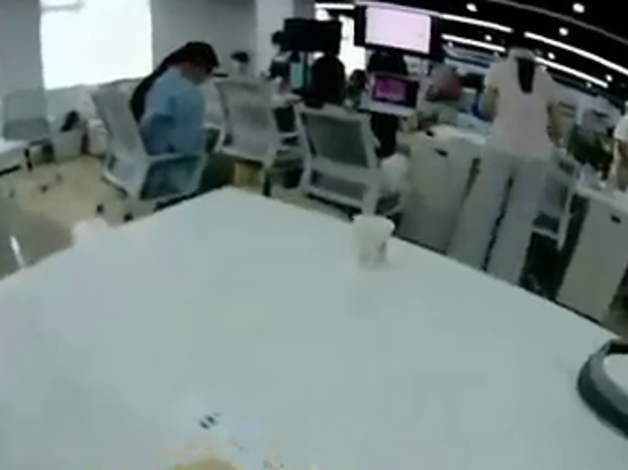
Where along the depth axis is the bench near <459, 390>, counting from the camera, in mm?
456 millimetres

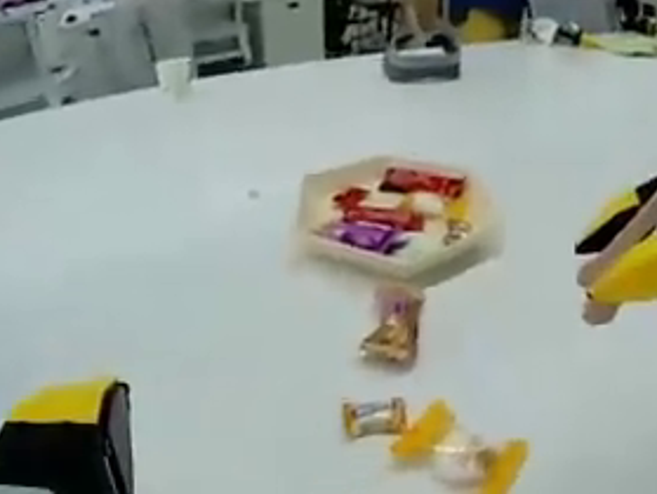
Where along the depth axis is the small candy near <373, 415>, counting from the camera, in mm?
320 millimetres

